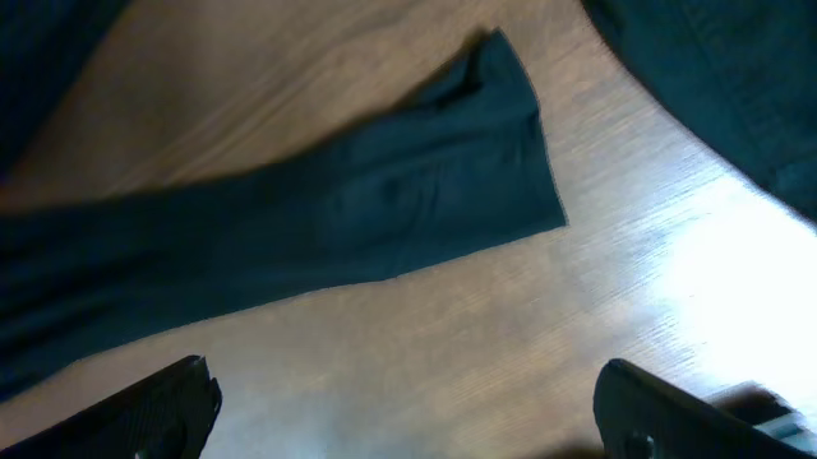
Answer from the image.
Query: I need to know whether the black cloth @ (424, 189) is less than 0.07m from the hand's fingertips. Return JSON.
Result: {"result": false}
